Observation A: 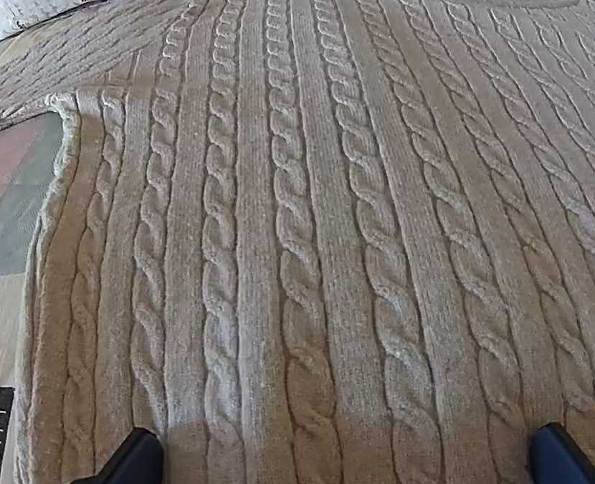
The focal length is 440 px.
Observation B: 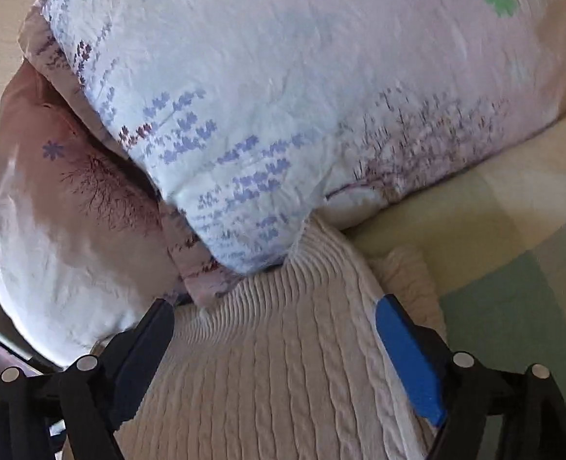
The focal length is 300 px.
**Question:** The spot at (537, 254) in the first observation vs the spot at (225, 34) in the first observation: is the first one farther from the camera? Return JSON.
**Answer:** {"estimate": false}

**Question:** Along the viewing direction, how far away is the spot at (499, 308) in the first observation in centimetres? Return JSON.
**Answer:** {"estimate_cm": 11.0}

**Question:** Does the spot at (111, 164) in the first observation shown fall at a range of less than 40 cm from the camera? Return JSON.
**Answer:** {"estimate": true}

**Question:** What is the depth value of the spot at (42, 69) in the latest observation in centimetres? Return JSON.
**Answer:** {"estimate_cm": 18.7}

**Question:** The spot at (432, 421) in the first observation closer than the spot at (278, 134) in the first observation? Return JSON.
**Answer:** {"estimate": true}

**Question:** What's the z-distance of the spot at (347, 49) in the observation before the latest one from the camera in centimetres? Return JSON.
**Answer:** {"estimate_cm": 19.2}

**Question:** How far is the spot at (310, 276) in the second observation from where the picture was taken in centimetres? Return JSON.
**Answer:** {"estimate_cm": 21.4}

